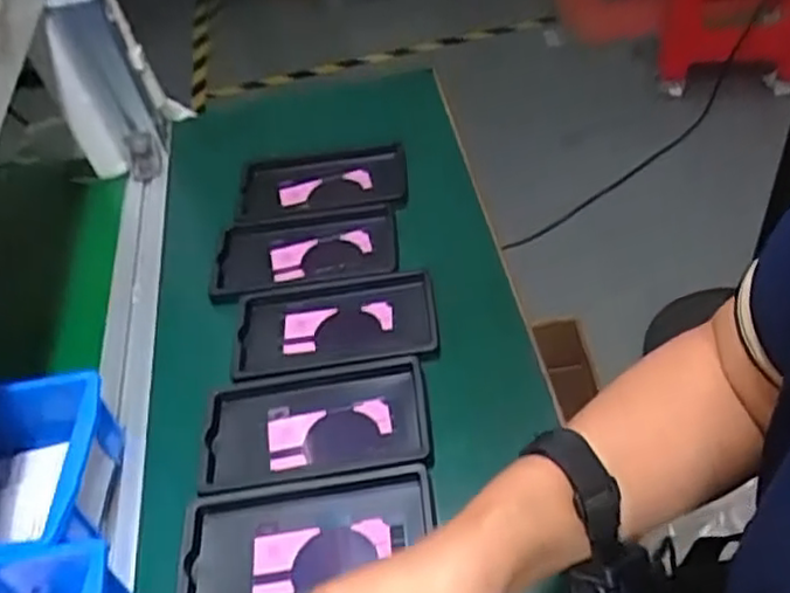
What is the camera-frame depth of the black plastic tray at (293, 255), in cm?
69.5
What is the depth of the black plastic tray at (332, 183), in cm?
76.4
